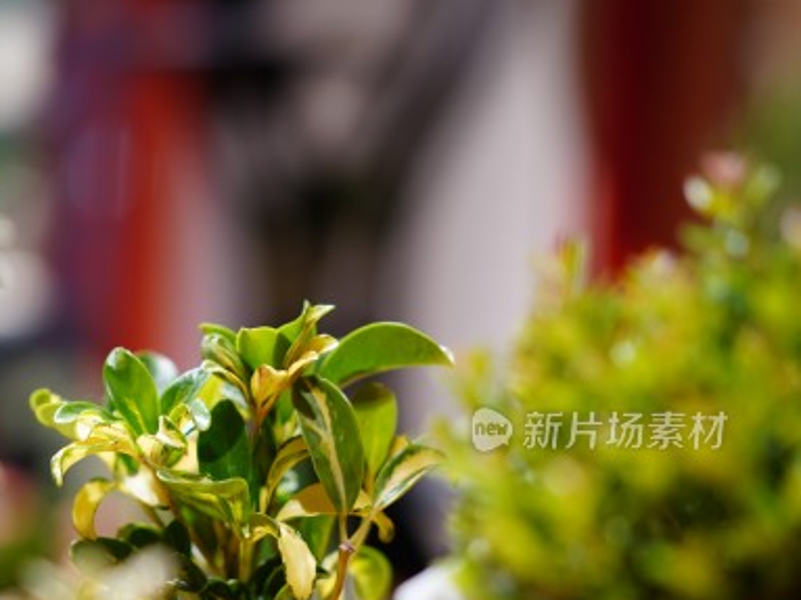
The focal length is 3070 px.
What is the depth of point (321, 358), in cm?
93.9
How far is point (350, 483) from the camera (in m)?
0.929
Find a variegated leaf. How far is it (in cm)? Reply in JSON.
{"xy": [331, 440], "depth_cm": 92.3}
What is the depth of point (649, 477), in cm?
80.5
